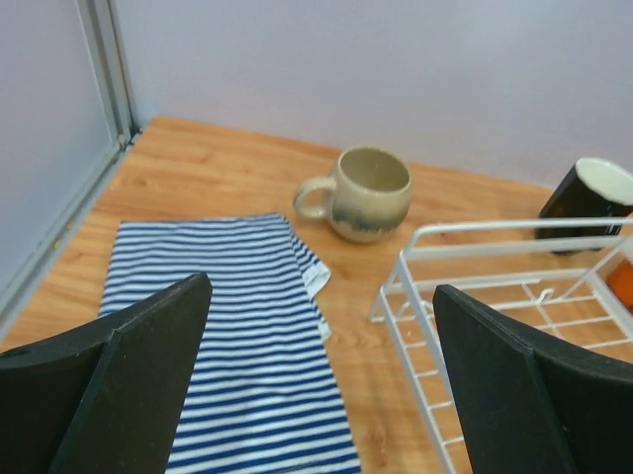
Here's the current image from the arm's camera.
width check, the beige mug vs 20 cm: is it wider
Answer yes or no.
No
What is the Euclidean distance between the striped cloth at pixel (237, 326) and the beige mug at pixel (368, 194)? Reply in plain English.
My estimate is 18.3 cm.
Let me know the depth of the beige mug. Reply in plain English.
It's roughly 39.6 cm from the lens.
